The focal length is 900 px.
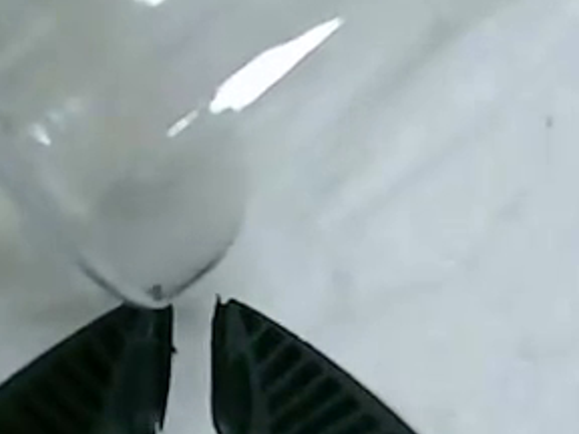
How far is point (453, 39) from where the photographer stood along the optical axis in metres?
0.129

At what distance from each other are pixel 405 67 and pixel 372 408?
1.90 inches

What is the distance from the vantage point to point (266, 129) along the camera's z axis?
0.419ft

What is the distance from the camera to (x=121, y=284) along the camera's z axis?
130 mm

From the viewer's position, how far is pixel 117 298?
13.1cm

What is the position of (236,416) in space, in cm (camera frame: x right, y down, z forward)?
(-0.7, 2.7, 11.9)

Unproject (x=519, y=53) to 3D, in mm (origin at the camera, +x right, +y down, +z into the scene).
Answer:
(33, -23, 131)

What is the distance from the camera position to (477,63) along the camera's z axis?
0.428 feet

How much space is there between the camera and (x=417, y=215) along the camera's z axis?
0.442 ft

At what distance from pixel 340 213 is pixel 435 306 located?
0.021 m

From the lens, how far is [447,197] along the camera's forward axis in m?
0.135

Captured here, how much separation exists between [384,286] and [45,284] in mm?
50

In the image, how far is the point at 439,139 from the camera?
132 millimetres

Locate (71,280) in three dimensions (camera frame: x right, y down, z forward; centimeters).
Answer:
(-3.1, 0.9, 12.9)

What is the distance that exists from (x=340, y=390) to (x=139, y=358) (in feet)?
0.089

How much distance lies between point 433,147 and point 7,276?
0.210 ft

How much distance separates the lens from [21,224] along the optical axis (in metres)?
0.126

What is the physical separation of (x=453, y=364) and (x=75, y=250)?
6.0cm
